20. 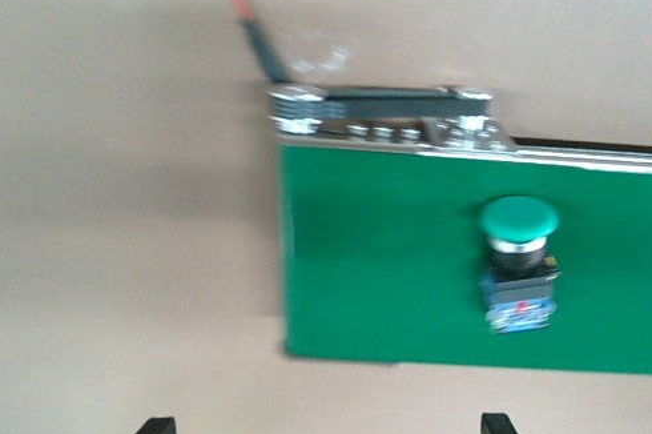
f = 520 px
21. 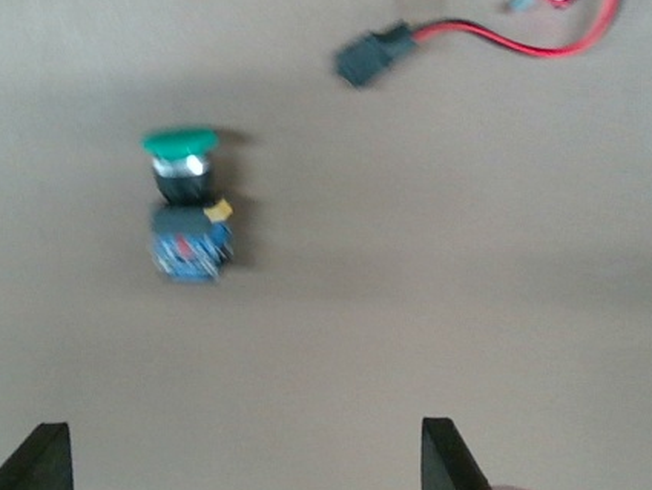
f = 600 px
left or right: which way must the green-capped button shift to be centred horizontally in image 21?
right
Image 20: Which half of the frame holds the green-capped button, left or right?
right
